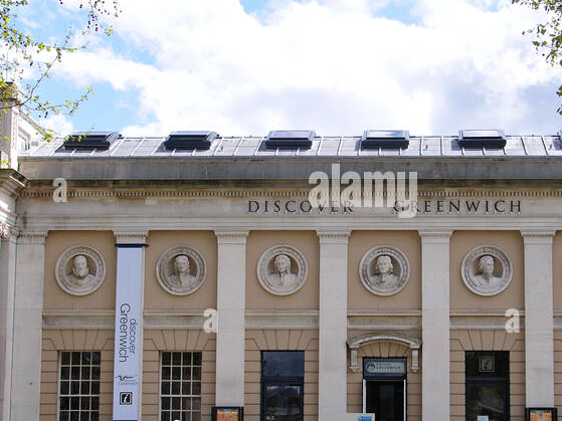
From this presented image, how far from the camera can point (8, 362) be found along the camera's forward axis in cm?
2824

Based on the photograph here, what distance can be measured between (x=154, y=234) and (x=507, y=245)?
9043 mm

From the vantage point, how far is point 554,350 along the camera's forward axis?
2712 cm

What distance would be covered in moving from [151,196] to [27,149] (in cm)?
430

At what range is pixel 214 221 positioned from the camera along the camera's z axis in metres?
28.5

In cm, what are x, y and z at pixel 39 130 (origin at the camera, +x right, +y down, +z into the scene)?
(-356, -119, 1683)

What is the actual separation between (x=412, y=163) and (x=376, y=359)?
5069mm

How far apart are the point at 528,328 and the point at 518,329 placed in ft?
0.90

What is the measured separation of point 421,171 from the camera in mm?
28205

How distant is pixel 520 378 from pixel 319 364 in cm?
501

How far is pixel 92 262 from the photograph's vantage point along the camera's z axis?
28861 mm

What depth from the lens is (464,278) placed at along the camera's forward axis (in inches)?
1094

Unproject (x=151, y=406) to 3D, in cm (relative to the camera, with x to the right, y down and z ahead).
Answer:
(-323, 491, 2803)

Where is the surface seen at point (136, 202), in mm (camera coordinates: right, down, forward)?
(-3691, -199, 28865)

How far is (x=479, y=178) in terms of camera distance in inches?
1094

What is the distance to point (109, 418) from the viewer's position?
28.0m

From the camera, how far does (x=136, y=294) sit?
93.3 ft

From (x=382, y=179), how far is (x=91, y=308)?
808 centimetres
